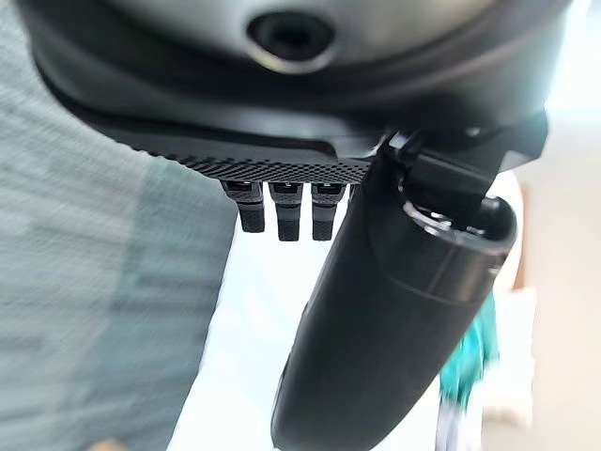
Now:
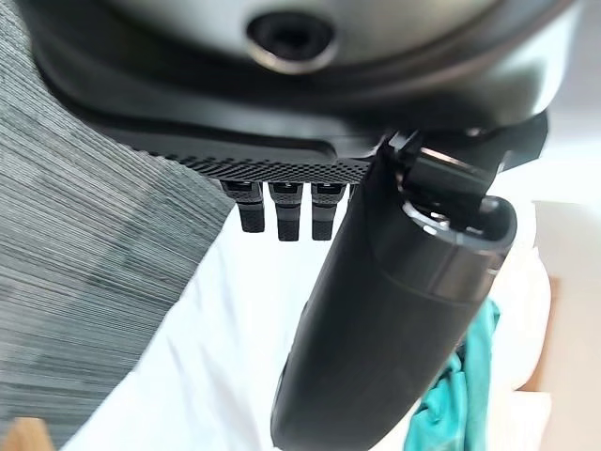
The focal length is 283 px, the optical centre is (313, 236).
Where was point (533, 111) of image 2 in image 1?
on the gripper
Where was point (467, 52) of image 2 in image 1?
on the gripper
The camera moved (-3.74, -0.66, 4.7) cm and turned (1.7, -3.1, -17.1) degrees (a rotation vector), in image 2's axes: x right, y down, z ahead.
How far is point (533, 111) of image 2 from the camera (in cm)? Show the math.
Same point in image 1: it moves with the camera, so can't triangulate
Depth ≈ 5.6 cm
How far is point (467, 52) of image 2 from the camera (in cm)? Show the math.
Same point in image 1: it moves with the camera, so can't triangulate
Depth ≈ 4.5 cm
